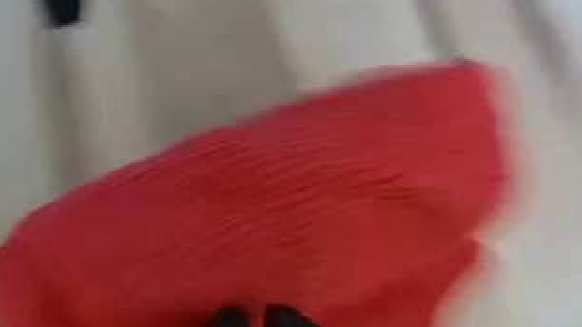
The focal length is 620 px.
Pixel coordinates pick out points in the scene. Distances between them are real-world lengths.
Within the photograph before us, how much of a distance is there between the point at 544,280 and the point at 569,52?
71 millimetres

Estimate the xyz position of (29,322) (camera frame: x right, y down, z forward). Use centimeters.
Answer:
(-4.8, 2.9, 10.4)

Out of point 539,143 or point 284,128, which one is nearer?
point 284,128

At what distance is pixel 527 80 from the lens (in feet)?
0.65

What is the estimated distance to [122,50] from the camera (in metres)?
0.17

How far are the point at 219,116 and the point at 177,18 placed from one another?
3.5 cm

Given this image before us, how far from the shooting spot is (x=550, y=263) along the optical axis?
0.19m

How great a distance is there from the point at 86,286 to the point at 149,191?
0.02 metres

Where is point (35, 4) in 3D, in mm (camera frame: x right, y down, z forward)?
(-75, -47, 176)

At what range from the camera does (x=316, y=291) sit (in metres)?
0.11

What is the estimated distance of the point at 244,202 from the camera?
0.11 metres

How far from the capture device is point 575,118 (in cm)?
19.8

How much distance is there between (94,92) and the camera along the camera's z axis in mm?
169

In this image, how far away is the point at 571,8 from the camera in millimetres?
215

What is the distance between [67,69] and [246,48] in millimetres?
52

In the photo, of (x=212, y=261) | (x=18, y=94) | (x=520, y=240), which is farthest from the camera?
(x=520, y=240)

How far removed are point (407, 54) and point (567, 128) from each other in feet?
0.17

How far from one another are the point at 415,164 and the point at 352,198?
0.01m

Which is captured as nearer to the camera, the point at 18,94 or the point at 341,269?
the point at 341,269

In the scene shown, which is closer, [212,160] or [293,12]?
[212,160]

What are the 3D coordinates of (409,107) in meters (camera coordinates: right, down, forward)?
(0.023, -0.011, 0.130)

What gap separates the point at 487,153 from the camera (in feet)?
0.44

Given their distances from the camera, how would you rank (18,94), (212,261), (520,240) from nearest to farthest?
(212,261) < (18,94) < (520,240)
